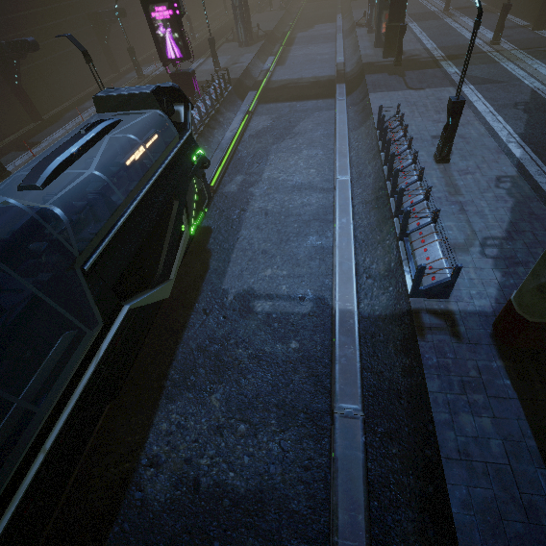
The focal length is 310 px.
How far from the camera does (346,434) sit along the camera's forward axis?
6788 millimetres

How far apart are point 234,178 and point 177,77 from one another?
944 cm

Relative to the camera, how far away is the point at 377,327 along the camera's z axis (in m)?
8.98

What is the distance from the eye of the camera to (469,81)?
18.4 m

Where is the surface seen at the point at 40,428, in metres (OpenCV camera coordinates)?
(-3.84, 2.56, 5.31)

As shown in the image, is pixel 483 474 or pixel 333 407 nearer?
pixel 483 474

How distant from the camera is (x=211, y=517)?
678 centimetres

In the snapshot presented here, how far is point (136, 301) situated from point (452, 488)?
7.50m

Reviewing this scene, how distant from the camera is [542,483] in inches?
217

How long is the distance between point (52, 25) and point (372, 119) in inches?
1065

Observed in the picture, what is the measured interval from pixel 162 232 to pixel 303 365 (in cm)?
553

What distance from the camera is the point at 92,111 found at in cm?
2330

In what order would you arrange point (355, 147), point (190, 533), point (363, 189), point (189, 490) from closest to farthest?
point (190, 533), point (189, 490), point (363, 189), point (355, 147)

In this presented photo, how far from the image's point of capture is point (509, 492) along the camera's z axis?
550 centimetres

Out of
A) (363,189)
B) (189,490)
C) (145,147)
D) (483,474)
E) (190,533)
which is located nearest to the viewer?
(483,474)

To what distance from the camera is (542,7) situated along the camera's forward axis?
75.2ft

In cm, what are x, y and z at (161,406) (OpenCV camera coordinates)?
(-301, 357, 854)

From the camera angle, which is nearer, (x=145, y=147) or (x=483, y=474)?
(x=483, y=474)

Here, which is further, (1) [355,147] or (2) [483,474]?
(1) [355,147]

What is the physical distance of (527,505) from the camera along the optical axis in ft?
17.6

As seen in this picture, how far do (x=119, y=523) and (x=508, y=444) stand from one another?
820cm

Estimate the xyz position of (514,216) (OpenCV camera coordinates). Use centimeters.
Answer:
(812, -190, 1003)

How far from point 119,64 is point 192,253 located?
3199 cm
